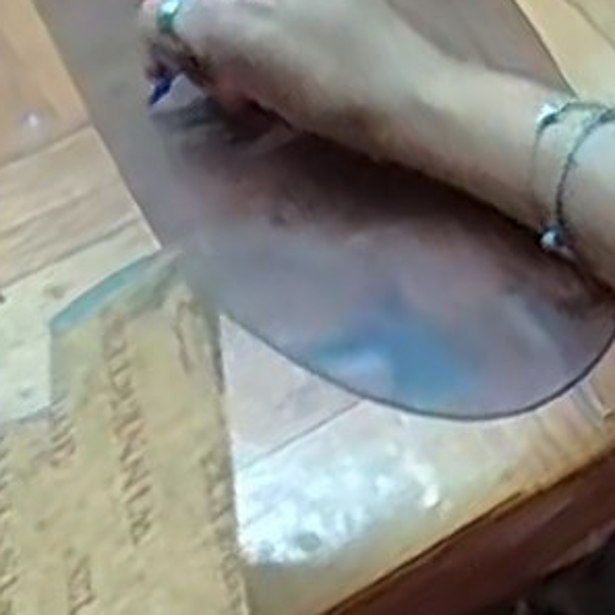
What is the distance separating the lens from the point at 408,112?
17.13 inches

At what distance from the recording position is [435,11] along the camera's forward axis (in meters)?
0.524

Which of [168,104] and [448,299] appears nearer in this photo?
[448,299]

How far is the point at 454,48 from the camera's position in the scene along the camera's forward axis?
514 mm

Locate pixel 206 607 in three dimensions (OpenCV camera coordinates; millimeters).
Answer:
(-21, 61, 300)

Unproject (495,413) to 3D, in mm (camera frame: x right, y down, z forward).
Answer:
(56, 31, 433)

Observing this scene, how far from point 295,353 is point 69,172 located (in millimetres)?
112

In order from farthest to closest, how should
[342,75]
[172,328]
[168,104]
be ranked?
[168,104], [342,75], [172,328]

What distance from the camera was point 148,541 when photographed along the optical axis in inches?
12.60

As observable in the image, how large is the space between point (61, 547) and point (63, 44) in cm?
25.5

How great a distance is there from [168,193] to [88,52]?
0.079m

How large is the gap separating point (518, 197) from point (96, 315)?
137 mm

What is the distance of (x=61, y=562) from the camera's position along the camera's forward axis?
337 mm

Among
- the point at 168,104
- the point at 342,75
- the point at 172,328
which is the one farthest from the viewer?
the point at 168,104

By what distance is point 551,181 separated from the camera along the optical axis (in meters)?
0.419

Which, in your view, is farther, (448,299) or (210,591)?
(448,299)

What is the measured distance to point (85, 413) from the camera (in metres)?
0.353

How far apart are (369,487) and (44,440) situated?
0.105m

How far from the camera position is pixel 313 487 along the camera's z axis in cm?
42.3

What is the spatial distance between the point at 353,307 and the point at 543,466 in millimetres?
79

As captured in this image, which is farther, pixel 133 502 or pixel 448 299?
pixel 448 299

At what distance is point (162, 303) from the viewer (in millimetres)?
349

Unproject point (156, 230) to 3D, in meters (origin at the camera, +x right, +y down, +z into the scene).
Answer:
(-0.050, -0.026, 0.480)
